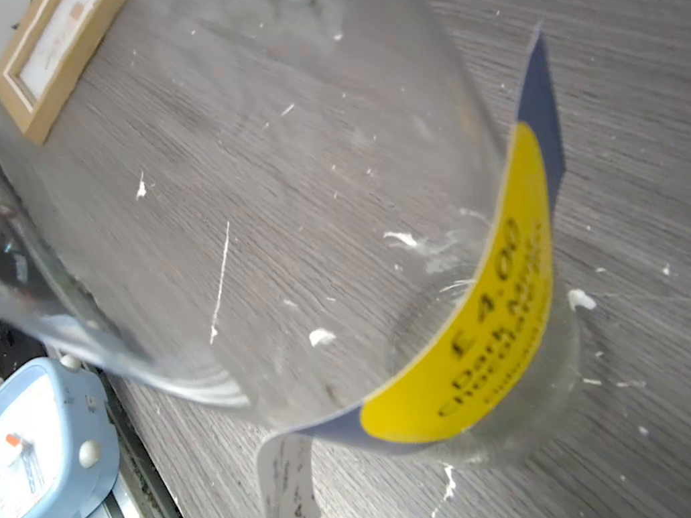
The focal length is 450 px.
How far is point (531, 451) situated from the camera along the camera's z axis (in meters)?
0.168

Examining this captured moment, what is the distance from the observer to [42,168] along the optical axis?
0.379 m

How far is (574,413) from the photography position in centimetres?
16.8

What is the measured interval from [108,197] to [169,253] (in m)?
0.091

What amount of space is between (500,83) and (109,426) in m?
0.263

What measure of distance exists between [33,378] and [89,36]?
296 mm

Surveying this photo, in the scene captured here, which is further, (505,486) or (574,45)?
(574,45)

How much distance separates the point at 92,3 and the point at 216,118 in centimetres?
21.6

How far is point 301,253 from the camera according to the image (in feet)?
0.771

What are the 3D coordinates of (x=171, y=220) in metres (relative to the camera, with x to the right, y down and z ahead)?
(-0.115, -0.023, 0.284)

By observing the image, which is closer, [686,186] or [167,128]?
[686,186]

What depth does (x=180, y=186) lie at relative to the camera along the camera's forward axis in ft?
0.953

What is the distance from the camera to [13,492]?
225mm

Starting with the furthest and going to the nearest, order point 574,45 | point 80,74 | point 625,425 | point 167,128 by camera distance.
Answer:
point 80,74 > point 167,128 > point 574,45 > point 625,425

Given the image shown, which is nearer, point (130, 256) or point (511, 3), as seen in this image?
point (511, 3)

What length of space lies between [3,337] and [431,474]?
12.95 inches

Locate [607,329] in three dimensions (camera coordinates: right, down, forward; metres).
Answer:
(0.090, 0.024, 0.173)

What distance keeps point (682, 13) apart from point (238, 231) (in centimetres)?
20.8

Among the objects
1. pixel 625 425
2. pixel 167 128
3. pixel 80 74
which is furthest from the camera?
pixel 80 74

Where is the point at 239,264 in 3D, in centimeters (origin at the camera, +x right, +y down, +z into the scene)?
(-6.2, 0.3, 25.0)

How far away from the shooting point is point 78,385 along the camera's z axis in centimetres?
24.0

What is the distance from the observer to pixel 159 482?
9.06 inches

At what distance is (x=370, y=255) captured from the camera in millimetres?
221
